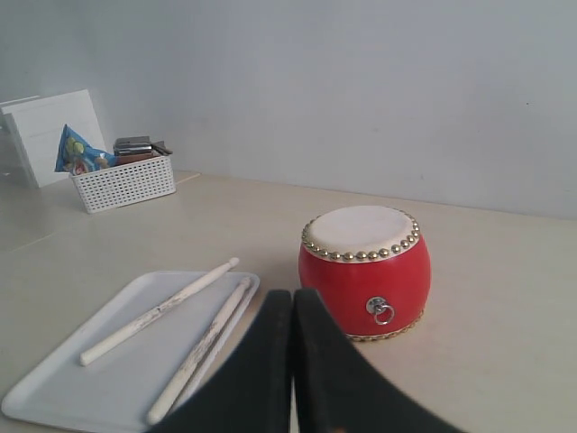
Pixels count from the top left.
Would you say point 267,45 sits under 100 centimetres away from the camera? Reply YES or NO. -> YES
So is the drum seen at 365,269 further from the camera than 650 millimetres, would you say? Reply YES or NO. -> NO
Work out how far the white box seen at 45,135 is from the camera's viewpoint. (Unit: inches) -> 52.0 inches
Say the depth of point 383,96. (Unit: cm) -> 71.9 centimetres
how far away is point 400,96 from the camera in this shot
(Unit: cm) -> 69.9 centimetres
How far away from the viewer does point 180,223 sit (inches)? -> 33.1 inches
